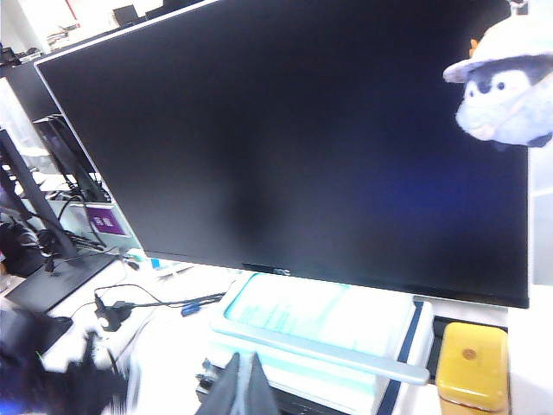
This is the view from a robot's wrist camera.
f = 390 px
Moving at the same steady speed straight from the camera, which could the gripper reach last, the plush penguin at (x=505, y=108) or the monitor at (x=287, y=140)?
the monitor
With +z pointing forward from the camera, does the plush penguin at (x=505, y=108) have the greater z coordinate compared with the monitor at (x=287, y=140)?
no
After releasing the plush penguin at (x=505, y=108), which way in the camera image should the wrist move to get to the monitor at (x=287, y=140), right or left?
left
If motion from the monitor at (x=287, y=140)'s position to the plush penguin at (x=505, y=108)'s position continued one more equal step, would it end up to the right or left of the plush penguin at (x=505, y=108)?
right
